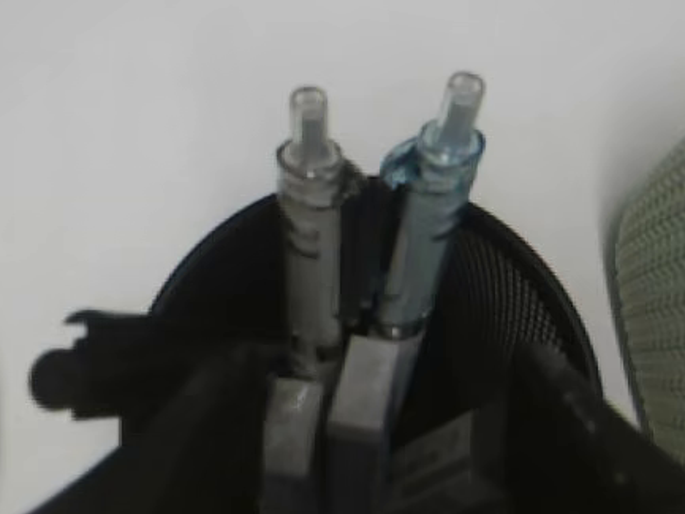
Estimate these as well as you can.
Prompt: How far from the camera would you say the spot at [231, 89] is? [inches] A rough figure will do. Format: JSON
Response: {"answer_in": 10}

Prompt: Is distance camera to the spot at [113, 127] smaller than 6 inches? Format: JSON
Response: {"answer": false}

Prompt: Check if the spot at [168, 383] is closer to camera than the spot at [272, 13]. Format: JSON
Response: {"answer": true}

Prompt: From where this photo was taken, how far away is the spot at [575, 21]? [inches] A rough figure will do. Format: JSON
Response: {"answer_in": 11}

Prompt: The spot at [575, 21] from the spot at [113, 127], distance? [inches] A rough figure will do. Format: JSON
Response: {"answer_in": 6}

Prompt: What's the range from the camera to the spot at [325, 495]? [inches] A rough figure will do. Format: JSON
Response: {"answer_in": 6}

